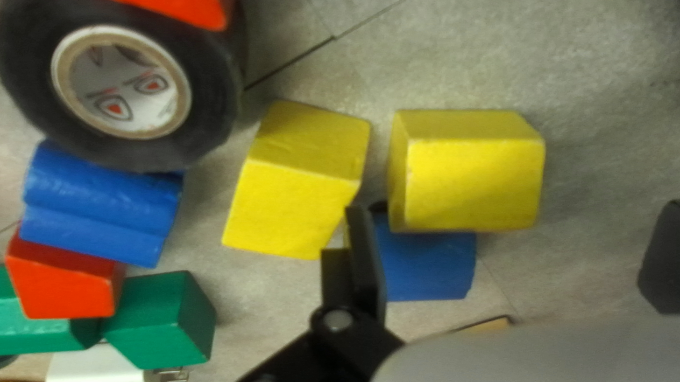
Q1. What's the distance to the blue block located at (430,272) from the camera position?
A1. 18.4cm

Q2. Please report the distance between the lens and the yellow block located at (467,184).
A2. 14.8cm

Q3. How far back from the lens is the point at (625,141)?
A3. 18.0cm

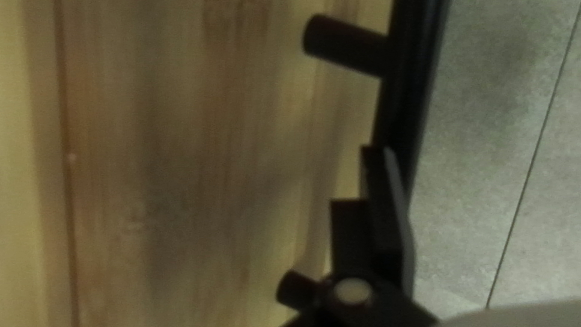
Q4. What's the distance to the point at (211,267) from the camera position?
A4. 15.7cm

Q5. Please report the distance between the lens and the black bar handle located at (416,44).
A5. 13.8cm

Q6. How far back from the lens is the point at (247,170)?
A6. 15.5cm

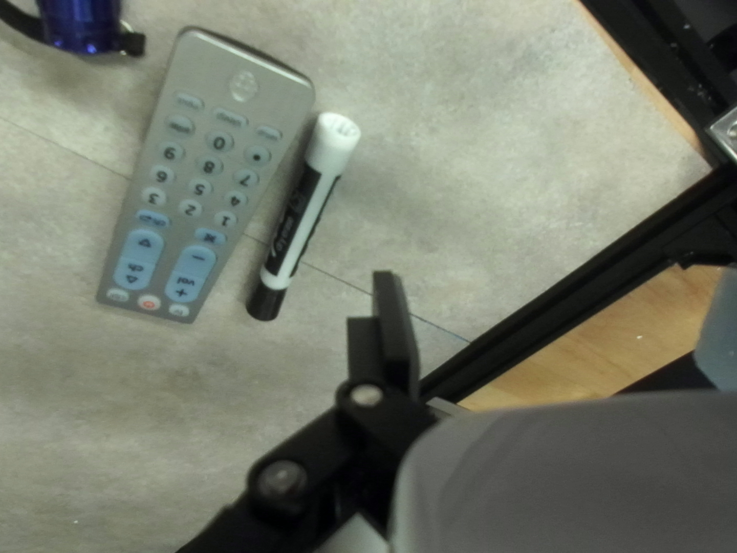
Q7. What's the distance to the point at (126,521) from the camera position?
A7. 49.5cm

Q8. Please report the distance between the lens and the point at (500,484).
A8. 7.1cm

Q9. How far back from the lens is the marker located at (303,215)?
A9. 24.2cm

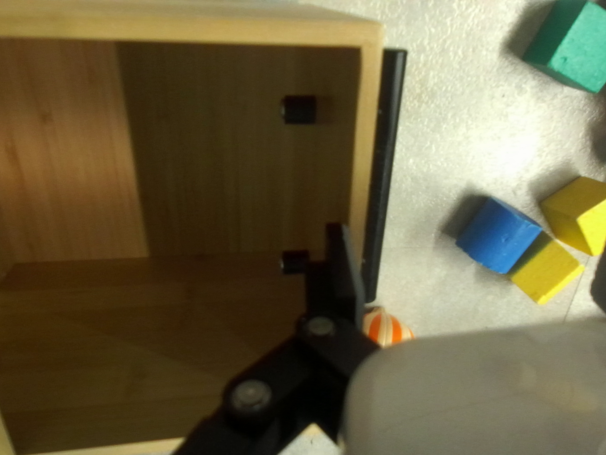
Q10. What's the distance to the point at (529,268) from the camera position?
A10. 31.5cm

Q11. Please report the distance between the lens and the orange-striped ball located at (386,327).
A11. 31.7cm

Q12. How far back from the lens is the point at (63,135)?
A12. 24.9cm

